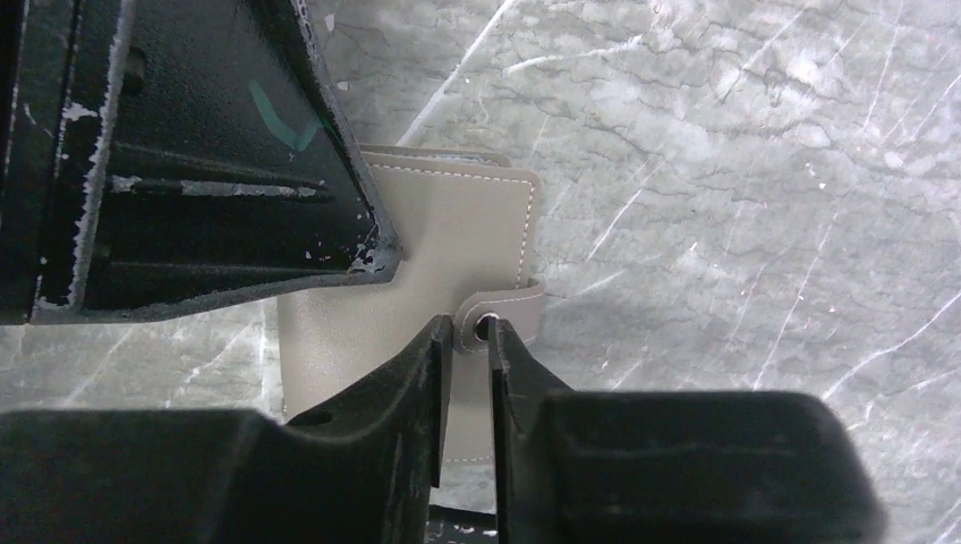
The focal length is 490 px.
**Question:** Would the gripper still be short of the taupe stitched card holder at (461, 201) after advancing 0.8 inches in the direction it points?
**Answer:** yes

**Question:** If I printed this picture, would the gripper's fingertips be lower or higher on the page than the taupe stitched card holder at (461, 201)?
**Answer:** lower

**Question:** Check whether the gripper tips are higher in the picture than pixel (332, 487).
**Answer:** yes

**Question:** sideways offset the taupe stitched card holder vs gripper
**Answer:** 0.1 inches to the left

